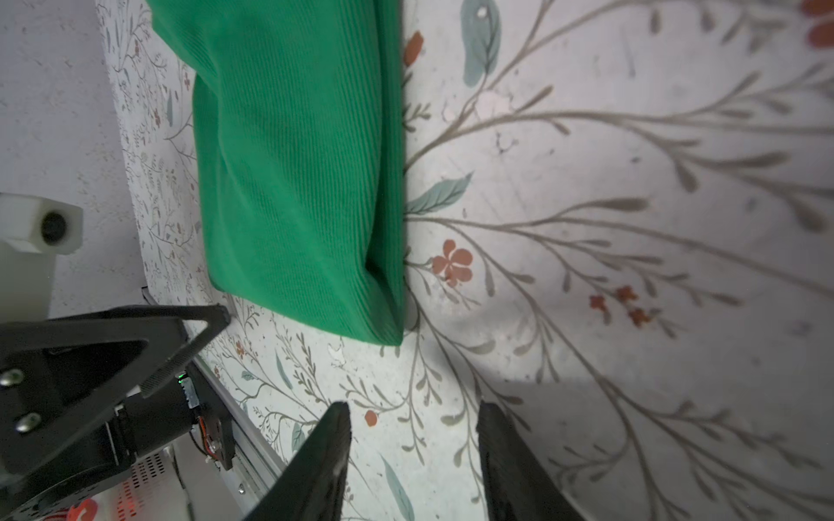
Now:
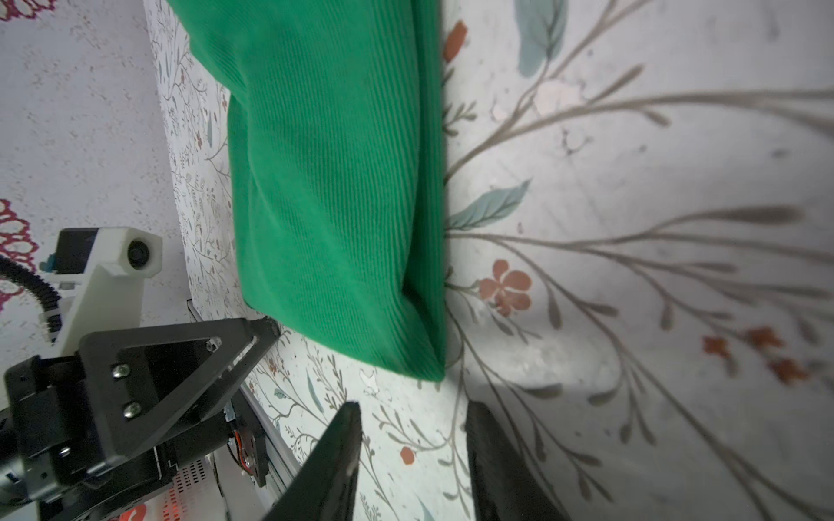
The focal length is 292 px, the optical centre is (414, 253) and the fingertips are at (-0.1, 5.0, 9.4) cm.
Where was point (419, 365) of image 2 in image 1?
[382, 333]
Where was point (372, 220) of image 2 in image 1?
[339, 203]
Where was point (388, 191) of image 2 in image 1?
[353, 177]
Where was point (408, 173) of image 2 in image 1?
[371, 163]
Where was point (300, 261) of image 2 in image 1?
[271, 240]
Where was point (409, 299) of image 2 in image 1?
[372, 274]
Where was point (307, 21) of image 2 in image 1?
[279, 17]
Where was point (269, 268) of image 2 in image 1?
[239, 248]
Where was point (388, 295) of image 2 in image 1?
[353, 270]
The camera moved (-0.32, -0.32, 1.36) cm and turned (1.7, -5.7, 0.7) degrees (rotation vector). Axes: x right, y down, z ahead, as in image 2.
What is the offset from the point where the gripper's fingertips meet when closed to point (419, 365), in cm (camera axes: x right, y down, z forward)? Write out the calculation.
Same point in image 1: (382, 333)
Lens distortion: small
With the camera's turn undone = (382, 333) rotated by (-1.7, 5.7, -0.7) degrees = (412, 342)
Disparity in y = 342 - 365 = -23 px
Pixels from centre = 342 - 253 = 89 px
Depth = (focal length * move down - pixels from centre * move ahead) / disparity = (292 * (-0.32) - 89 * 1.36) / (-23) = (-93.44 - 121.04) / (-23) = -214.48 / (-23) = 9.3 cm
Right of the camera ~ 0.2 cm
Down from the camera ~ 3.4 cm
Offset = (right, down, depth) - fingertips = (0.2, 3.4, 9.3) - (-0.1, 5.0, 9.4) = (0.3, -1.6, -0.1) cm
Between the fingers? maybe
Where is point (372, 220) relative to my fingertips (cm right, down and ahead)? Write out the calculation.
Same point in image 1: (339, 203)
Lens distortion: small
With the camera's turn undone = (339, 203) rotated by (-1.7, 5.7, -0.7) degrees = (369, 214)
Disparity in y = 214 - 220 = -6 px, too small to triangulate
Depth by eye ~ 9.8 cm
Right of the camera = (x - centre x) * depth / focal length = (372 - 414) * 9.8 / 292 = -1.4 cm
Down from the camera = (y - centre y) * depth / focal length = (220 - 253) * 9.8 / 292 = -1.1 cm
Offset = (right, down, depth) - fingertips = (-1.4, -1.1, 9.8) - (-0.1, 5.0, 9.4) = (-1.3, -6.1, 0.4) cm
Between the fingers? no
